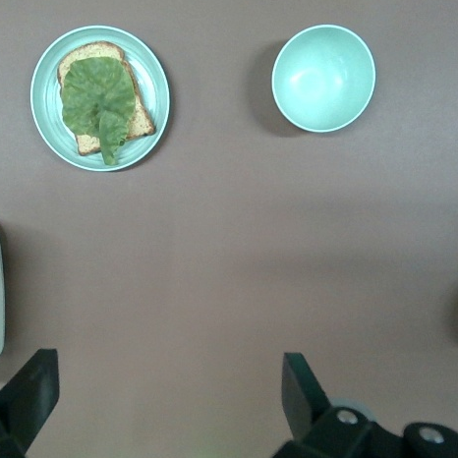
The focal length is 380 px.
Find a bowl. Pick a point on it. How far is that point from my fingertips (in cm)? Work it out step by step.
Where the fingertips would meet: pixel (170, 373), depth ≈ 16.4 cm
Bowl: pixel (323, 70), depth ≈ 53.5 cm
Ahead = object depth − fingertip depth = 53.5 − 16.4 = 37.1 cm
Right of the fingertips ≈ 19.3 cm
Down from the fingertips ≈ -28.7 cm
Distance = √(ahead² + right² + down²) = √(37.1² + 19.3² + (-28.7)²) = 50.7 cm
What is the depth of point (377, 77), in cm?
54.5
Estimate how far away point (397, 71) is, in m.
0.54
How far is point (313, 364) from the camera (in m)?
0.63
